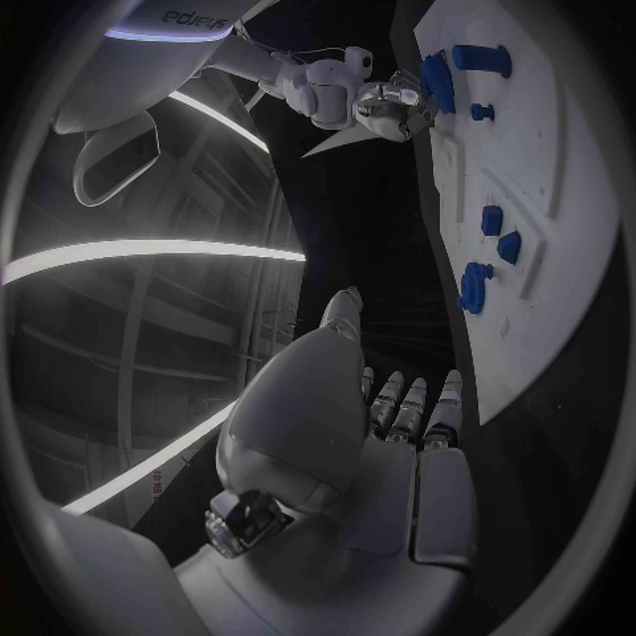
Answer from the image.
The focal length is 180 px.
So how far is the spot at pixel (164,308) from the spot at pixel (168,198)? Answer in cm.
119.2 centimeters

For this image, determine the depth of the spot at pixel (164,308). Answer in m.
1.427 meters

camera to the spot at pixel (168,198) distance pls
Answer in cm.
160.7 centimeters

